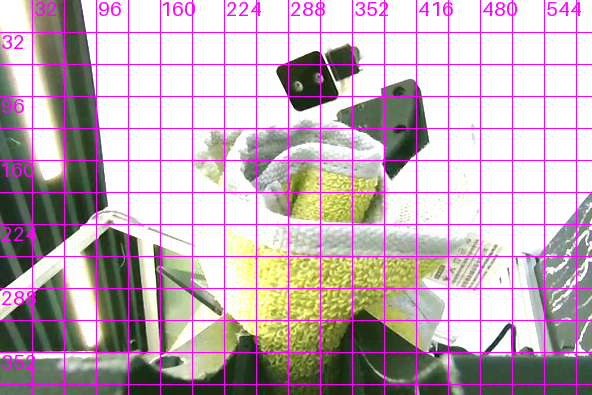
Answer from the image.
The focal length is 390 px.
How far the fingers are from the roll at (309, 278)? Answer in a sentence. It's 6.7 cm.
